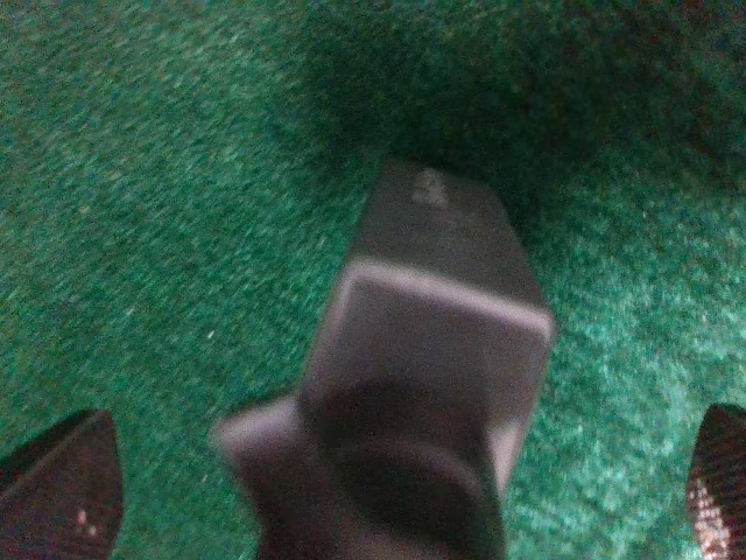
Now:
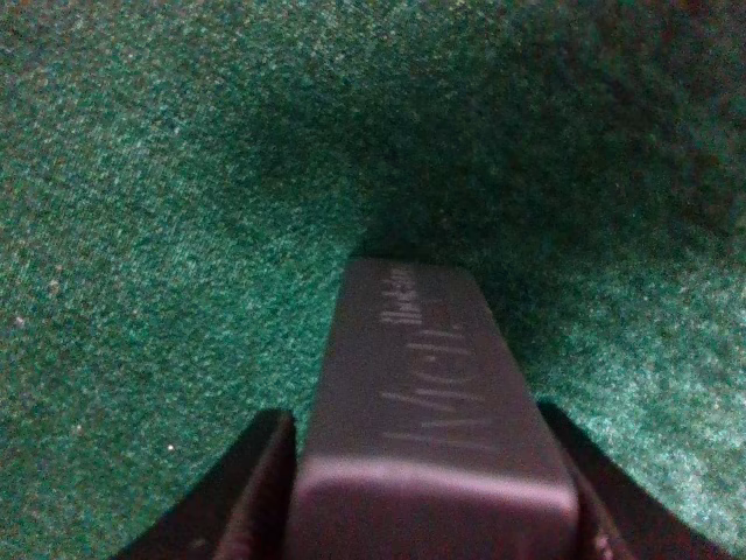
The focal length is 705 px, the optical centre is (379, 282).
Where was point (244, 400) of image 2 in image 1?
[278, 294]
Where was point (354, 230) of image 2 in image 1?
[386, 140]
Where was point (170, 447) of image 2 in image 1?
[210, 335]
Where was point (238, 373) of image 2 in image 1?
[274, 269]
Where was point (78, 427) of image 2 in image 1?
[129, 312]
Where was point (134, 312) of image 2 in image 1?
[186, 207]
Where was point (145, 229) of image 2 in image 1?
[199, 130]
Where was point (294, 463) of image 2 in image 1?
on the gripper
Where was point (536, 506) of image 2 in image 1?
moved
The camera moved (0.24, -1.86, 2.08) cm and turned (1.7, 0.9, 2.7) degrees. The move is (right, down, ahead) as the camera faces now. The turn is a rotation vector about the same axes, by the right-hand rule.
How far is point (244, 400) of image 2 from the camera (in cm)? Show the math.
In image 1: (278, 294)
Lens distortion: small
With the camera's turn undone = (278, 294) rotated by (-1.7, -0.9, -2.7) degrees = (268, 320)
Shift in y = 320 - 400 = -80 px
Pixels from centre = 320 - 282 = 38 px
Depth = (focal length * move down - pixels from centre * move ahead) / shift = (705 * (-1.86) - 38 * 2.08) / (-80) = (-1311.3 - 79.04) / (-80) = -1390.34 / (-80) = 17.4 cm
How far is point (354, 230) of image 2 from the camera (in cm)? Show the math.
In image 1: (386, 140)
Lens distortion: small
With the camera's turn undone = (386, 140) rotated by (-1.7, -0.9, -2.7) degrees = (369, 162)
Shift in y = 162 - 230 = -68 px
Pixels from centre = 162 - 282 = -120 px
Depth = (focal length * move down - pixels from centre * move ahead) / shift = (705 * (-1.86) - (-120) * 2.08) / (-68) = (-1311.3 - (-249.6)) / (-68) = -1061.7 / (-68) = 15.6 cm
